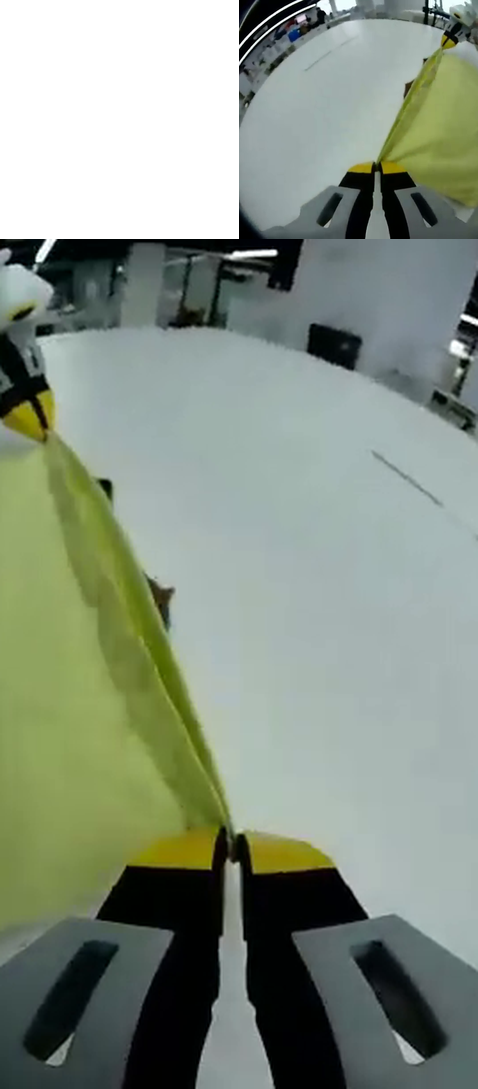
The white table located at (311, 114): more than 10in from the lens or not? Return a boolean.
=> false
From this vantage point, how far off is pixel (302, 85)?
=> about 10.8in
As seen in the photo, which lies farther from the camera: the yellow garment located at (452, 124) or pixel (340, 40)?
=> pixel (340, 40)
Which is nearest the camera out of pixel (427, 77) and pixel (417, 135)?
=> pixel (417, 135)
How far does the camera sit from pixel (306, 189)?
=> about 5.3in
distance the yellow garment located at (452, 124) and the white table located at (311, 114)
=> about 9.9in
